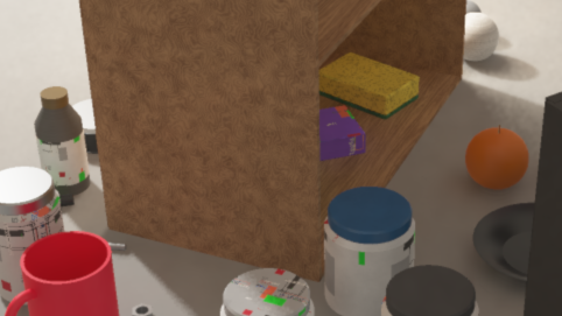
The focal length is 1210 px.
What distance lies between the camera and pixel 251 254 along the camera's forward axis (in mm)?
1282

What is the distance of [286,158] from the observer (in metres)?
1.197

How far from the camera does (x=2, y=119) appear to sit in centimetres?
156.9

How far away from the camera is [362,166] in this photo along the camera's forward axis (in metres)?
1.440

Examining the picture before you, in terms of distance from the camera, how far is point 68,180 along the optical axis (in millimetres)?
1402

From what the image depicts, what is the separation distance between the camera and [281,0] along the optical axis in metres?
1.109

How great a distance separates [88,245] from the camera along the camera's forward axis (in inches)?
47.02

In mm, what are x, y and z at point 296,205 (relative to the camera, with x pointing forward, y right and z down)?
(1222, 16, 48)

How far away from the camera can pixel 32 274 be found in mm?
1181

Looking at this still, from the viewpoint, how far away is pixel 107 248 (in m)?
1.165

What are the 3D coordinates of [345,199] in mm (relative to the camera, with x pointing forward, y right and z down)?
(1191, 64, 41)

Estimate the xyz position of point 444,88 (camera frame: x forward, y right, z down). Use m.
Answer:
(1.599, 0.217, -0.093)
